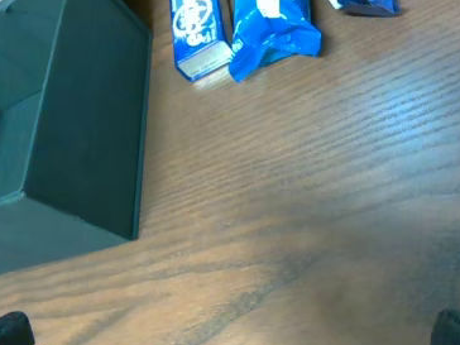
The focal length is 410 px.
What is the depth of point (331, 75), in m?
0.227
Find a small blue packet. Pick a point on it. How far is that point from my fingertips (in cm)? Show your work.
Where the fingertips would meet: pixel (225, 344), depth ≈ 9.5 cm
Small blue packet: pixel (276, 33), depth ≈ 22.5 cm
Ahead = object depth − fingertip depth = 22.5 − 9.5 = 13.0 cm
Right of the fingertips ≈ 2.8 cm
Down from the fingertips ≈ -12.3 cm
Straight-line distance = √(ahead² + right² + down²) = √(13.0² + 2.8² + (-12.3)²) = 18.1 cm
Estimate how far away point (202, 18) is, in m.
0.270
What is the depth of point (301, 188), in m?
0.209
